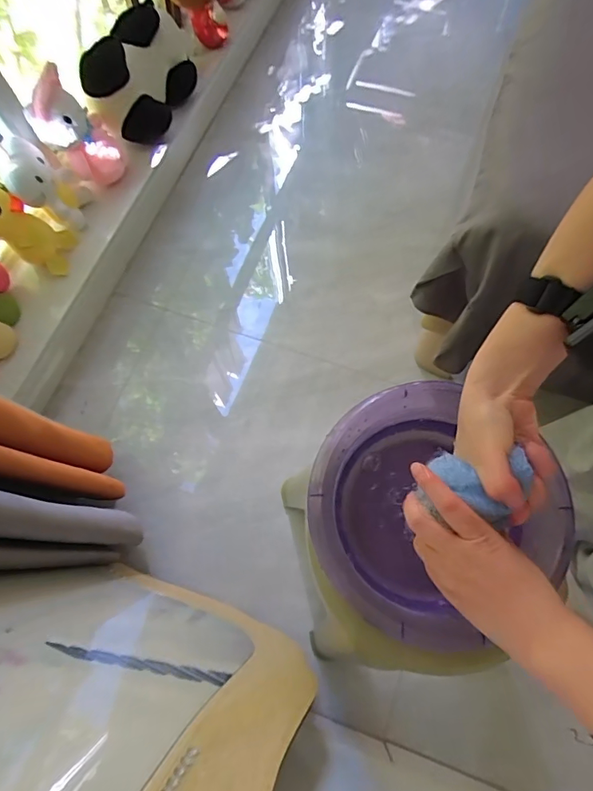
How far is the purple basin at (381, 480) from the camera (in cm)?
45.7
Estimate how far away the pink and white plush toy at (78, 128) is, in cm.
98.4
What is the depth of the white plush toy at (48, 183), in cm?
98.1
